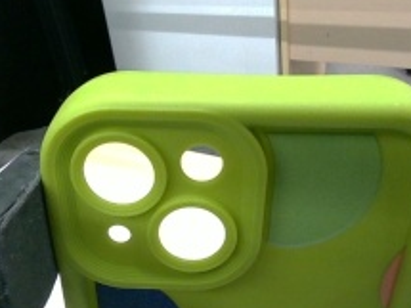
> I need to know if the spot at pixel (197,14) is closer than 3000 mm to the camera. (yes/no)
yes
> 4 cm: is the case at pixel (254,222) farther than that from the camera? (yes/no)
yes
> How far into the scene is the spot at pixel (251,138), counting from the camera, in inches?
Close to 2.8 in.
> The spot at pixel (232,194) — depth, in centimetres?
Around 7.7 cm.
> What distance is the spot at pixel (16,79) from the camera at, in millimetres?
Its depth is about 1526 mm.
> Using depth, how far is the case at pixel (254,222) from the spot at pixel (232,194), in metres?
About 0.007 m apart.
